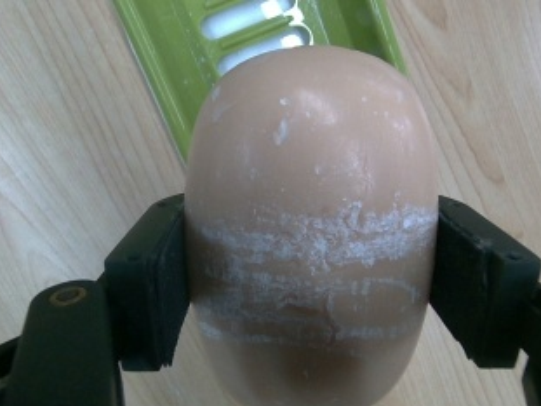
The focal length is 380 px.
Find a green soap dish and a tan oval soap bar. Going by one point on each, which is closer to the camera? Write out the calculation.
Green soap dish: pixel (193, 37), depth: about 14.5 cm
Tan oval soap bar: pixel (312, 197), depth: about 6.6 cm
Comparison: 6.6 < 14.5
Answer: tan oval soap bar
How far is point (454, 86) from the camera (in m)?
0.183
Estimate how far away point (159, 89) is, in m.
0.138
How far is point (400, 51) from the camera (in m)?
0.178
